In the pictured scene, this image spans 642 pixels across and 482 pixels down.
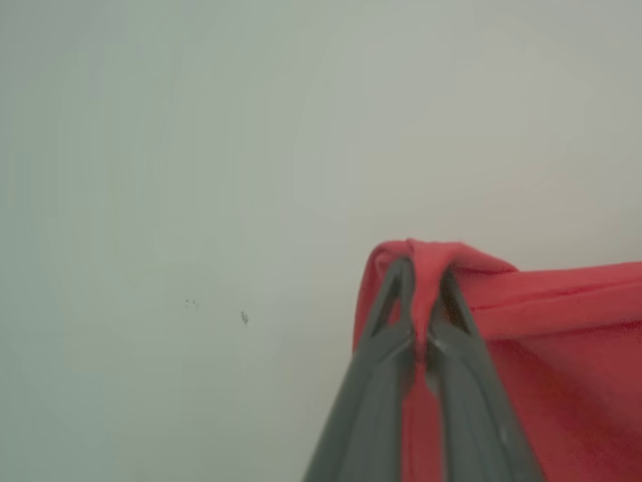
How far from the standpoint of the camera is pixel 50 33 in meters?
0.235

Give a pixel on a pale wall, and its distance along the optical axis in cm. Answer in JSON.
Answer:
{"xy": [110, 149], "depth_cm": 25.0}

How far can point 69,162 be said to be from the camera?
24.8cm

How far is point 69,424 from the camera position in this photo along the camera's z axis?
0.275m

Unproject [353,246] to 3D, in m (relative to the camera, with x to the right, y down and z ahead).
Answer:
(0.023, 0.004, 0.288)

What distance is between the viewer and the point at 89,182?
252 mm

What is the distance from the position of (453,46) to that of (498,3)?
0.055m

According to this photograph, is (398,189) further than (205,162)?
Yes

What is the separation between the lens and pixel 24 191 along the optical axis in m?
0.247

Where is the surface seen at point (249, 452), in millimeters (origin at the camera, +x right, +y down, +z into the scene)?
(-51, 152, 304)

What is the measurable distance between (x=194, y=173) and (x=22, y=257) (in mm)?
101

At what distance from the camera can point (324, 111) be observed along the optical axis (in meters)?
0.267

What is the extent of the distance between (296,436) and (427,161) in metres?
0.229

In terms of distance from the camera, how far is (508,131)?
34.1cm

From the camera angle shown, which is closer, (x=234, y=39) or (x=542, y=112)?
(x=234, y=39)

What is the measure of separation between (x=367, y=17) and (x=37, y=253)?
0.805ft

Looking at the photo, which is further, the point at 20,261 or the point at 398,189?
the point at 398,189

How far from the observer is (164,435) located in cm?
28.8
